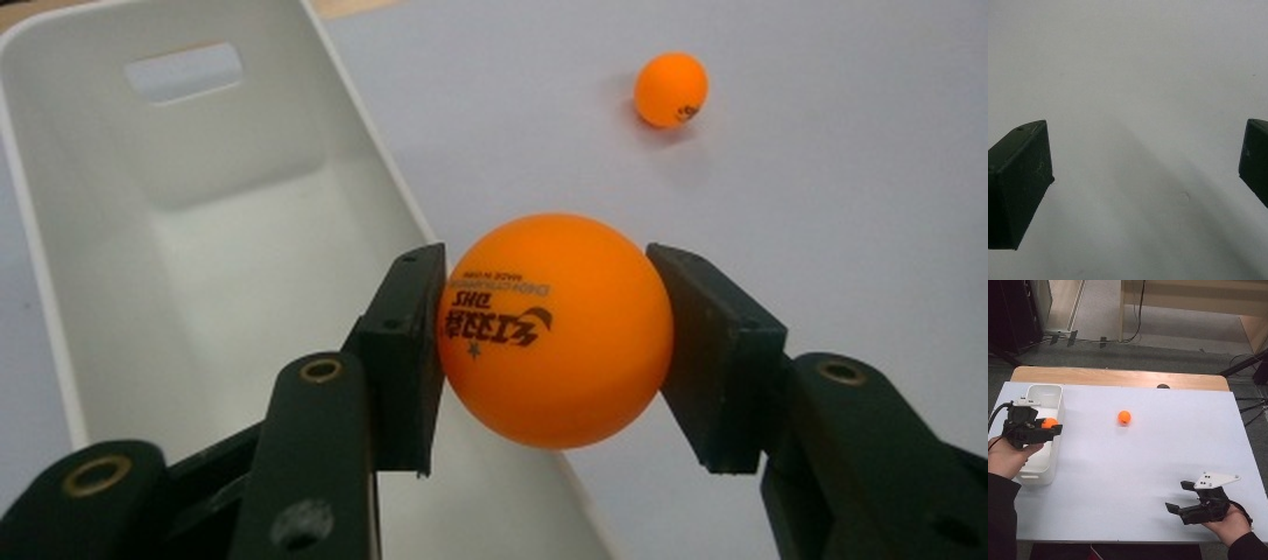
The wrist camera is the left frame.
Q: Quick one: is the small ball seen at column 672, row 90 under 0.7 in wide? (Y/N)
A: N
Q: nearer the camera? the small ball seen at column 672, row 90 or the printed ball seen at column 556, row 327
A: The printed ball
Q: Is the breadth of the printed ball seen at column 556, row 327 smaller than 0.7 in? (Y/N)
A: N
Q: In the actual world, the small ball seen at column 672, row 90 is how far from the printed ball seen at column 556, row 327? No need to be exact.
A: Approximately 10 in
